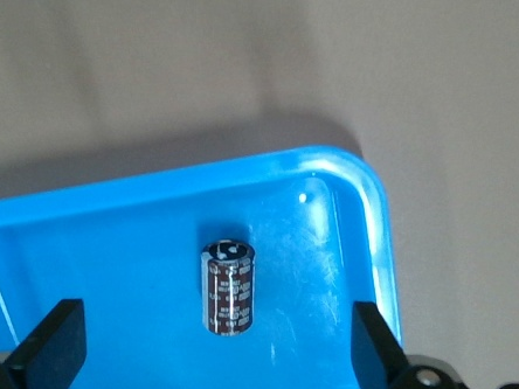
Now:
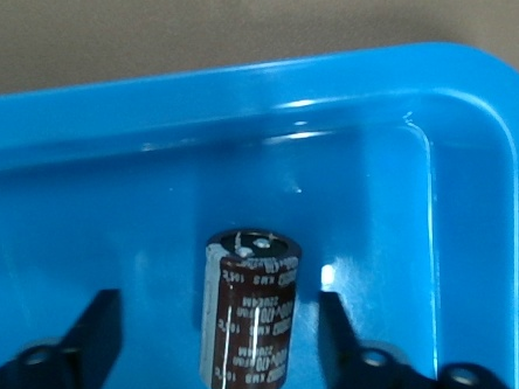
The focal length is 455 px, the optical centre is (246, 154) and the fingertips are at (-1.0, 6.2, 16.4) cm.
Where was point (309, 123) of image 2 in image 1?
[258, 179]
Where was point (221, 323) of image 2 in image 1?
[210, 295]
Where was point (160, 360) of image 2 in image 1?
[181, 315]
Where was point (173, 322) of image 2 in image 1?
[184, 290]
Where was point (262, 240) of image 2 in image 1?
[233, 247]
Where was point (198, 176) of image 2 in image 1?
[195, 211]
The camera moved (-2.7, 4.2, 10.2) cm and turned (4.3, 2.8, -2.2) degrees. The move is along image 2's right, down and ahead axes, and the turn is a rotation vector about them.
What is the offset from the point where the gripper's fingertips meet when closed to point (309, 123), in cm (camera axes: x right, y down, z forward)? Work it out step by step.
In image 1: (258, 179)
Lens distortion: small
With the camera's turn undone = (258, 179) rotated by (-4.3, -2.8, 2.2) degrees = (234, 213)
Shift in y = 213 − 123 = 90 px
Pixels from centre = 213 − 154 = 59 px
Depth = (focal length × move down − pixels from centre × move ahead) ÷ shift = (455 × 4.2 − 59 × 10.2) ÷ 90 = (1911 − 601.8) ÷ 90 = 1309.2 ÷ 90 = 14.5 cm
Right of the camera = (x − centre x) × depth ÷ focal length = (309 − 246) × 14.5 ÷ 455 = 2.0 cm
Down from the camera = (y − centre y) × depth ÷ focal length = (123 − 154) × 14.5 ÷ 455 = -1.0 cm
From the fingertips = (right, down, depth) − fingertips = (2.0, -1.0, 14.5) − (-1.0, 6.2, 16.4) = (3.0, -7.2, -1.9) cm
Is that point where the fingertips would close? no
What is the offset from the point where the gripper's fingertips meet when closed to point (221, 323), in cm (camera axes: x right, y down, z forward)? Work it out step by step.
In image 1: (210, 295)
Lens distortion: small
With the camera's turn undone = (210, 295) rotated by (-4.3, -2.8, 2.2) degrees = (180, 332)
Shift in x = 180 − 221 = -41 px
Pixels from centre = 180 − 246 = -66 px
Depth = (focal length × move right − pixels from centre × move ahead) ÷ shift = (455 × (-2.7) − (-66) × 10.2) ÷ (-41) = (-1228.5 − (-673.2)) ÷ (-41) = -555.3 ÷ (-41) = 13.5 cm
Right of the camera = (x − centre x) × depth ÷ focal length = (221 − 246) × 13.5 ÷ 455 = -0.7 cm
Down from the camera = (y − centre y) × depth ÷ focal length = (323 − 154) × 13.5 ÷ 455 = 5.0 cm
From the fingertips = (right, down, depth) − fingertips = (-0.7, 5.0, 13.5) − (-1.0, 6.2, 16.4) = (0.3, -1.2, -2.9) cm
Is that point where the fingertips would close? maybe
